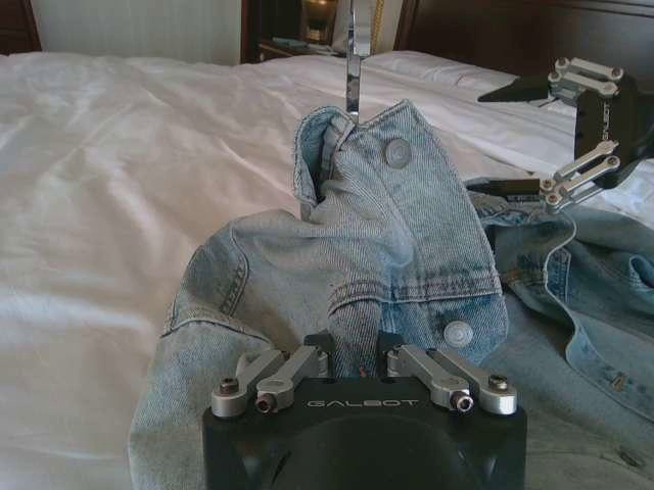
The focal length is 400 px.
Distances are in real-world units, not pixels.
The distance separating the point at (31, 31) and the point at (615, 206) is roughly 2.877 meters.
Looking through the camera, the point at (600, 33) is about 1.605 meters away.
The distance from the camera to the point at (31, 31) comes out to 2.224 meters.
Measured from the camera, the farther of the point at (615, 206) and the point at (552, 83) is the point at (615, 206).
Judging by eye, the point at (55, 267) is 0.377 meters from the camera.
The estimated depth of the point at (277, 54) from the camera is 2.304 meters.
